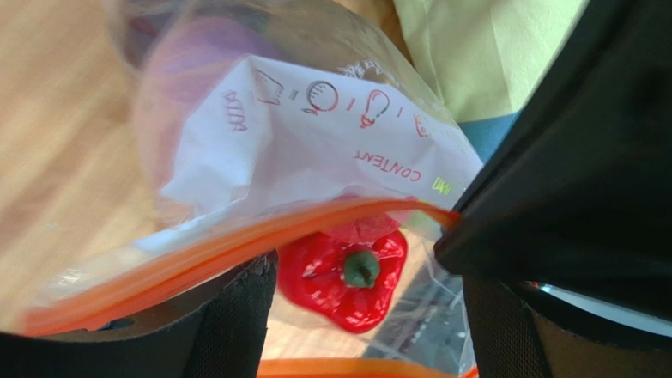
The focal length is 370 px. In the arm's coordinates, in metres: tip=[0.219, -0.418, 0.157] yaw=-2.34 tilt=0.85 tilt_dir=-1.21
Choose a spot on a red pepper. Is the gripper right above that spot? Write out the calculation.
Red pepper: pixel (348, 271)
Going straight down, the gripper lands at: (368, 255)
Error right in the image ≈ -0.009 m
Error up in the image ≈ -0.006 m
Image right, in the arm's axes = (cos(yaw), sin(yaw)) = (cos(-2.34), sin(-2.34)) = (-0.696, -0.718)
Image up, in the arm's axes = (-sin(yaw), cos(yaw)) = (0.718, -0.696)
Move = error right × image right + error up × image up = -0.009 × (-0.696, -0.718) + (-0.006) × (0.718, -0.696) = (0.002, 0.011) m
Target = tip + move = (0.219, -0.418) + (0.002, 0.011) = (0.221, -0.407) m
Distance to move = √(0.002² + 0.011²) = 0.011 m
Lined up (within 0.02 m)? 0.011 < 0.02, so yes
